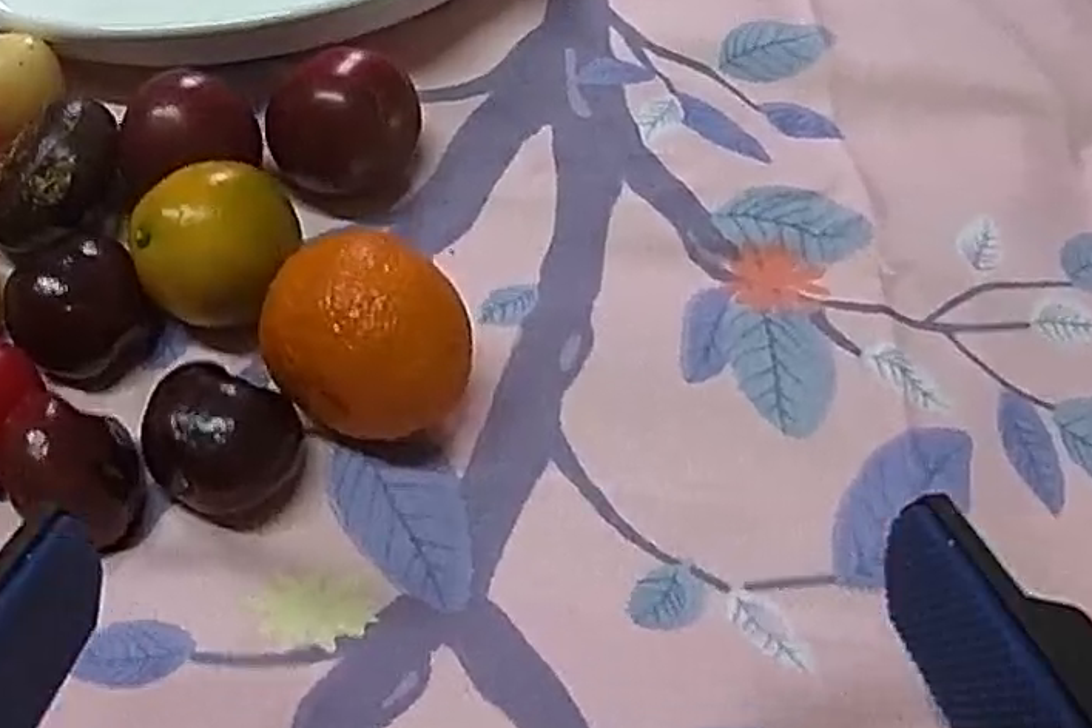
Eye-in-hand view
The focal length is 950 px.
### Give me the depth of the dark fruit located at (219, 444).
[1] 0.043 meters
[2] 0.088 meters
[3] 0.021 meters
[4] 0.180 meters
[4] 0.180 meters

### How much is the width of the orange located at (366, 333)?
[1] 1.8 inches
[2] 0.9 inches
[1] 1.8 inches

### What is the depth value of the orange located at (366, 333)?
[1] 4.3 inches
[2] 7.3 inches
[2] 7.3 inches

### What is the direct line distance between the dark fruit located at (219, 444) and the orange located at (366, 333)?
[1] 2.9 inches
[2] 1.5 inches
[2] 1.5 inches

